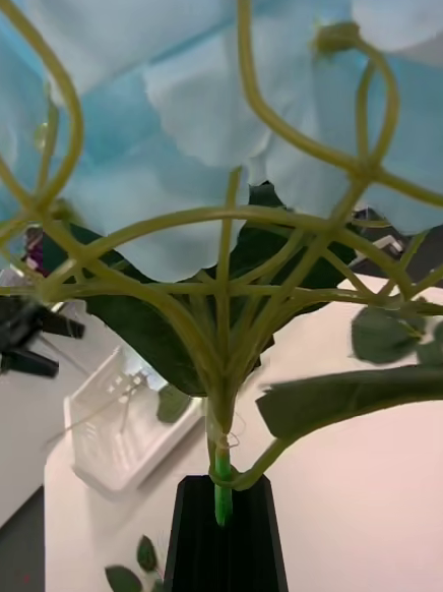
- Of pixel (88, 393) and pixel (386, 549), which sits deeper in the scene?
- Pixel (88, 393)
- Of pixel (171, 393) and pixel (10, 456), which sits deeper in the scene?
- Pixel (10, 456)
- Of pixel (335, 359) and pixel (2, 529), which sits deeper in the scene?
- Pixel (2, 529)
